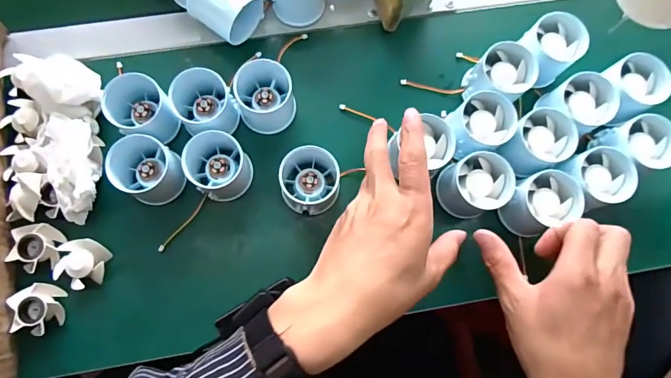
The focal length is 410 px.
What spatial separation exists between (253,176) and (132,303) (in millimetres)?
162

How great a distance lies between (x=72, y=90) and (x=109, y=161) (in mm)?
83

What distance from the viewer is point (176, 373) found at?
28.7 cm

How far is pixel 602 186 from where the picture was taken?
378mm

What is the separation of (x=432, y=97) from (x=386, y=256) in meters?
0.21

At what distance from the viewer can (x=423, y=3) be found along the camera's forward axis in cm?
43.7

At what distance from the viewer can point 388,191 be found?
1.019 ft

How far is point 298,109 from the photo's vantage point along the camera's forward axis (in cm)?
41.3

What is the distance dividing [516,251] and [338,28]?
288 mm

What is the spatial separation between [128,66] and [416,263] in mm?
347

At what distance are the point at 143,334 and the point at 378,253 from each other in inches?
9.45

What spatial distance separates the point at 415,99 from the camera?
0.43 meters

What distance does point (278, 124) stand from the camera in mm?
408

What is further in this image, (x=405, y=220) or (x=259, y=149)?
(x=259, y=149)

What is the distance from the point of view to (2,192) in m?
0.36

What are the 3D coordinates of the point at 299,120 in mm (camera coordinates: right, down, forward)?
(-36, -69, 412)

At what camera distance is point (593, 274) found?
0.30 meters

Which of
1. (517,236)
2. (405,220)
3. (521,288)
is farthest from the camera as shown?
(517,236)

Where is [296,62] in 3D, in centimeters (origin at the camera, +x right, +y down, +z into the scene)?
(-4.0, -13.0, 42.1)

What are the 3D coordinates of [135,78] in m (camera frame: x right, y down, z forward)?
(-0.184, -0.102, 0.373)

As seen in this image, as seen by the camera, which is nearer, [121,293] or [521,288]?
[521,288]

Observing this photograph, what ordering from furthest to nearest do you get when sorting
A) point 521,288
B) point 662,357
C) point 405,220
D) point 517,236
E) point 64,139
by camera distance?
point 662,357
point 517,236
point 64,139
point 521,288
point 405,220
